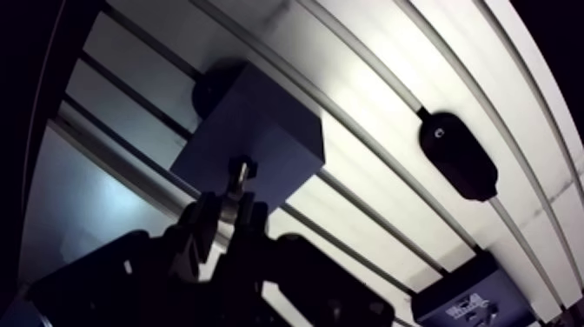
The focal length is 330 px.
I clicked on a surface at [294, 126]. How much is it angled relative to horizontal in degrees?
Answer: 89
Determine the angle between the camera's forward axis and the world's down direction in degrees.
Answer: 30
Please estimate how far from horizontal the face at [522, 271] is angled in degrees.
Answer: 0
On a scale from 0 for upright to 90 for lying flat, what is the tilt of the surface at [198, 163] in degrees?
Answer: 89
